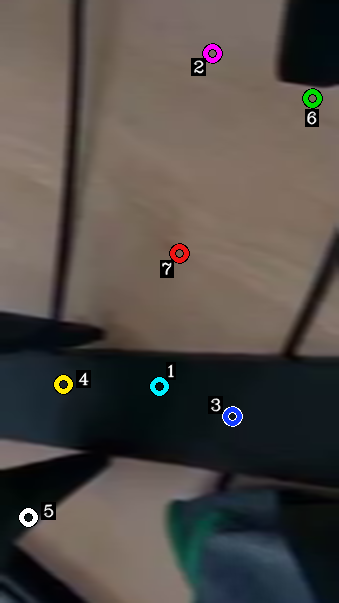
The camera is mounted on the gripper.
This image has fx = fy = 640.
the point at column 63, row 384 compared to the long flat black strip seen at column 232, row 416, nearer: The long flat black strip seen at column 232, row 416.
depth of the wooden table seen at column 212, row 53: 9.4 inches.
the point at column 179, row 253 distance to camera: 10.4 inches.
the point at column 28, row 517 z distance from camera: 10.9 inches.
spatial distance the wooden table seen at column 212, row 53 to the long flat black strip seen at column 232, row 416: 5.6 inches.
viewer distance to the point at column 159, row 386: 11.1 inches.
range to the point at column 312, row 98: 8.7 inches.
